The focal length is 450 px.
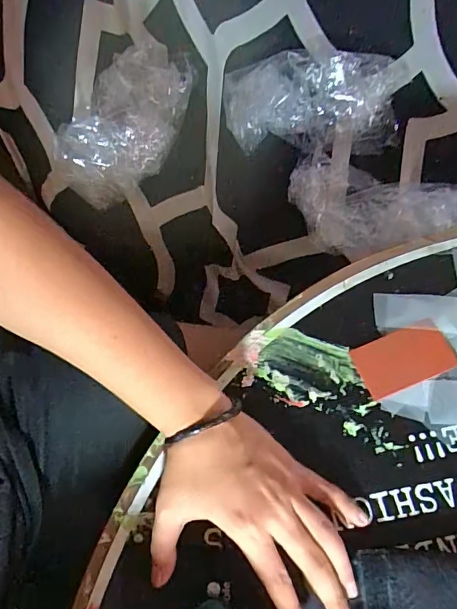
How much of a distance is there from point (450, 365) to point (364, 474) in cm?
13.0

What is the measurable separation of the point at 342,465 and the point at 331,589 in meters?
0.099

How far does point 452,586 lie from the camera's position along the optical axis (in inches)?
13.02

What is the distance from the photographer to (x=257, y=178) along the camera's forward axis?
2.962 ft

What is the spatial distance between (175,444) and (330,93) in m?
0.717

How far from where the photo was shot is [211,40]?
0.956m

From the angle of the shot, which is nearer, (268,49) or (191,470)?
(191,470)

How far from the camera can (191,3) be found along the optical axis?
897mm

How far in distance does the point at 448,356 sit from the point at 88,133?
651mm

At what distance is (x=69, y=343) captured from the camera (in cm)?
33.0

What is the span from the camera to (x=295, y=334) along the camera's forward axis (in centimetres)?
43.0

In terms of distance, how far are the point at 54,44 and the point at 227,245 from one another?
0.579m

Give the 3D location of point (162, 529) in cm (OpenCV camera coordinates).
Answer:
(-5.1, 17.1, 33.1)

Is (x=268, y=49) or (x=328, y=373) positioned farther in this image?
(x=268, y=49)

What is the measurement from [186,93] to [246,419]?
2.207 ft

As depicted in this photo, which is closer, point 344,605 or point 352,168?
point 344,605

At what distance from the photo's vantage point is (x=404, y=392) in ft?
1.339

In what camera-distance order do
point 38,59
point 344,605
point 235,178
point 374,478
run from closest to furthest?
point 344,605 < point 374,478 < point 235,178 < point 38,59

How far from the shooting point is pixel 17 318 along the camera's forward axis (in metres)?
0.321

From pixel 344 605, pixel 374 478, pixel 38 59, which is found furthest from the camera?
pixel 38 59

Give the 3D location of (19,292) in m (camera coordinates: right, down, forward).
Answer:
(-0.146, -0.008, 0.306)

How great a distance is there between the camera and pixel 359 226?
2.518 feet

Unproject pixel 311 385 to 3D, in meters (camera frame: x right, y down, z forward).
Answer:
(0.075, 0.074, 0.412)
